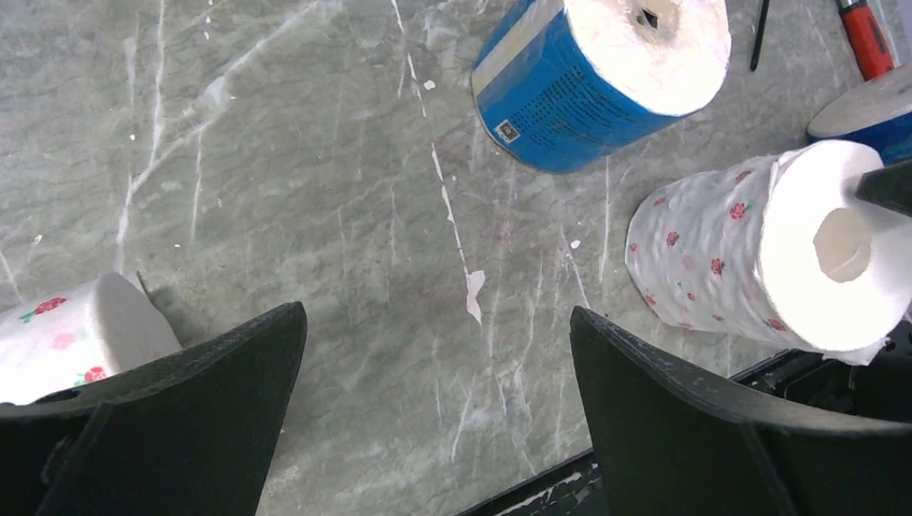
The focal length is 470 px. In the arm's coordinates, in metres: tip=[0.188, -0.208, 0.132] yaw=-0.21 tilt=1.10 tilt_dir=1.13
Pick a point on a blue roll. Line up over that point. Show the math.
Blue roll: at (597, 69)
Going straight down, the gripper lands at: (356, 323)
Offset right in the image ≈ 0.084 m
Offset up in the image ≈ 0.114 m
Image right, in the arm's axes = (cos(yaw), sin(yaw)) = (cos(-0.21), sin(-0.21)) = (0.978, -0.208)
Image up, in the arm's axes = (-sin(yaw), cos(yaw)) = (0.208, 0.978)
Move = offset right * image right + offset up * image up = 0.084 * (0.978, -0.208) + 0.114 * (0.208, 0.978) = (0.106, 0.094) m
New position = tip + move = (0.188, -0.208) + (0.106, 0.094) = (0.294, -0.114) m
Distance to move = sqrt(0.106^2 + 0.094^2) = 0.142 m
Lined up to begin with (within 0.02 m)? 0.142 >= 0.02, so no
